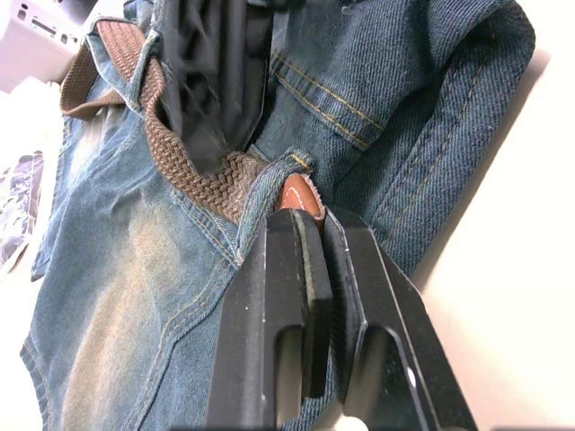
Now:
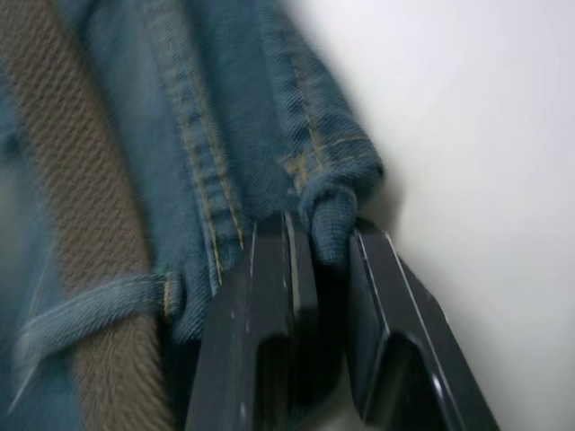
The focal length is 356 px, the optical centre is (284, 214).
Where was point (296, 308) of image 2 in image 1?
on the gripper
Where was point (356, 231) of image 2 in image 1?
on the gripper
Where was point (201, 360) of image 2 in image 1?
on the gripper
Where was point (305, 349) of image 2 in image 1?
on the gripper
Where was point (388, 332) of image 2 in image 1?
on the gripper
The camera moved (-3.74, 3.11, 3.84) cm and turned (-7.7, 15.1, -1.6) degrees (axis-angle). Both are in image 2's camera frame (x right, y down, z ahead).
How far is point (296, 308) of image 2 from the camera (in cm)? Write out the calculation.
Same point in image 1: it moves with the camera, so can't triangulate
Estimated depth: about 6.2 cm
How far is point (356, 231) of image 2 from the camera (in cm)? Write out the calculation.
Same point in image 1: it moves with the camera, so can't triangulate
Estimated depth: about 7.4 cm
